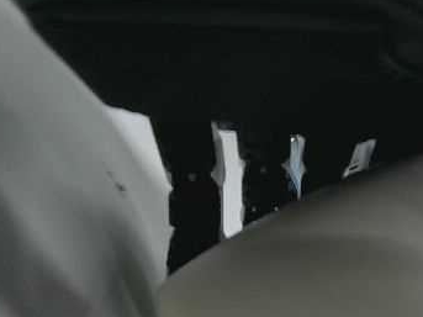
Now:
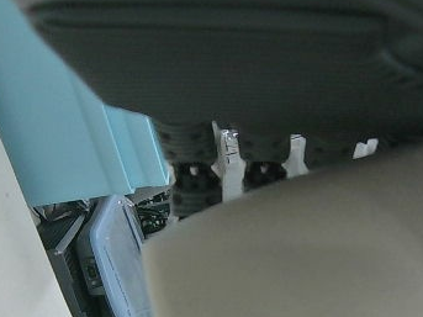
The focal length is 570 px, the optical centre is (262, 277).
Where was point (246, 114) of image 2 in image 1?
on the gripper
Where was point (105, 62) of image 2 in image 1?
on the gripper
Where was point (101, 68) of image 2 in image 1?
on the gripper
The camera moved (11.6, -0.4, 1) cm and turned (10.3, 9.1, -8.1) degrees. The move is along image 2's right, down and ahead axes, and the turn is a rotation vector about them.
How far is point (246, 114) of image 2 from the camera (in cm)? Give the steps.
In image 1: it moves with the camera, so can't triangulate
Depth by eye ~ 9.9 cm
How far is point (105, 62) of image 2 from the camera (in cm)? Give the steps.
In image 1: it moves with the camera, so can't triangulate
Depth by eye ~ 8.8 cm
